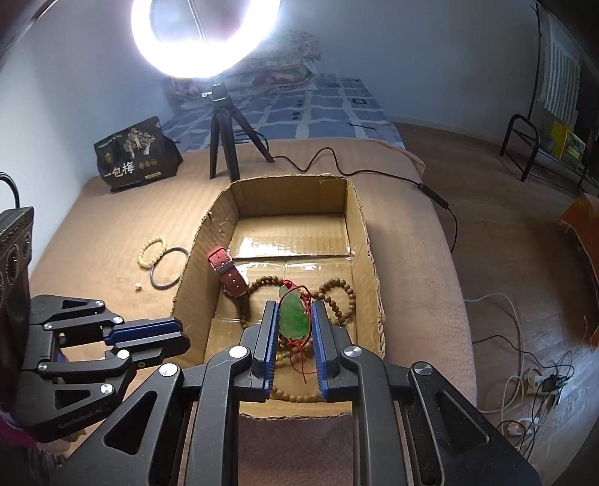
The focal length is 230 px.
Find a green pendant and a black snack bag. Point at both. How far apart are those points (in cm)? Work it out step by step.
Green pendant: pixel (294, 326), depth ≈ 12.3 cm
Black snack bag: pixel (136, 156), depth ≈ 42.2 cm
Gap in the image plane ≈ 46.2 cm
Depth gap = 42.2 - 12.3 = 29.9 cm
Distance = √(gap in the image plane² + depth gap²) = √(46.2² + 29.9²) = 55.0 cm
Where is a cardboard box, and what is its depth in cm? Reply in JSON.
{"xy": [298, 228], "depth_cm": 30.8}
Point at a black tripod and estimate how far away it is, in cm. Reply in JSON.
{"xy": [221, 127], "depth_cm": 32.1}
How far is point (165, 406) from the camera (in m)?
0.049
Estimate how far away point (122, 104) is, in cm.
61.5
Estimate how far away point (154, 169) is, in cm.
44.7
